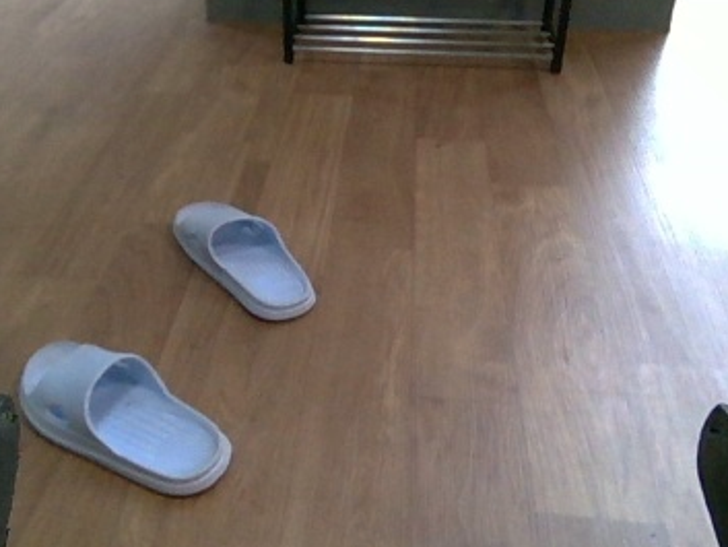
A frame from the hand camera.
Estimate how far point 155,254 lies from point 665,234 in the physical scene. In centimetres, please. ~67.3 cm
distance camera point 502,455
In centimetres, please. ~79.4 cm
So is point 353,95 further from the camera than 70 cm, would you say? yes
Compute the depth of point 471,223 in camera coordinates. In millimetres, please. ~1133 mm
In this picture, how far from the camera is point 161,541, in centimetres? ~69.6 cm
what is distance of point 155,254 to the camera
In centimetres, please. ~104.3 cm
